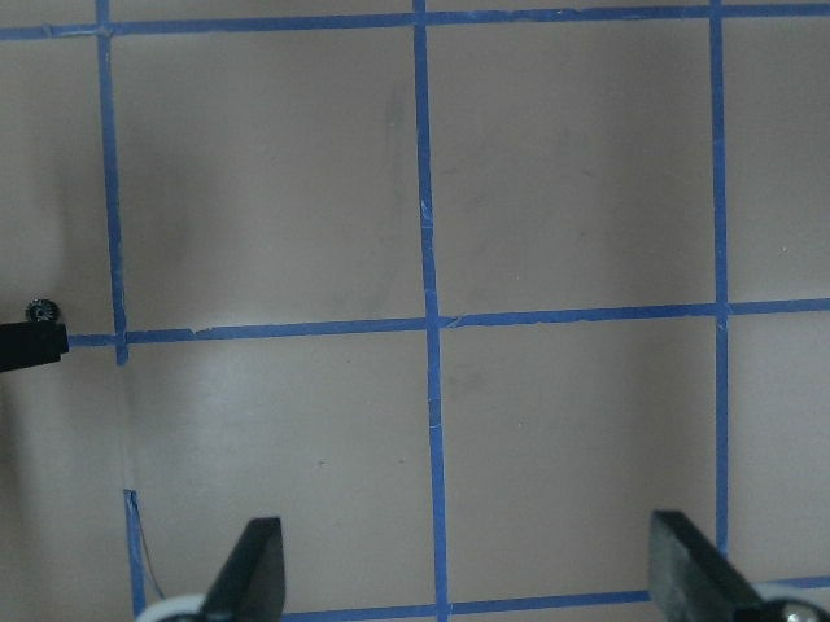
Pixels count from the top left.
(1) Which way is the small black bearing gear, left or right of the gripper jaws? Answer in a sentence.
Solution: For the small black bearing gear, it's left.
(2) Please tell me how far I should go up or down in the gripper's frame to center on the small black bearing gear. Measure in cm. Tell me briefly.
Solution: 2.4 cm up in the wrist view.
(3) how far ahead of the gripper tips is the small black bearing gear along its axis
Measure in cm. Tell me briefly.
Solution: Roughly 31.3 cm ahead of the tips.
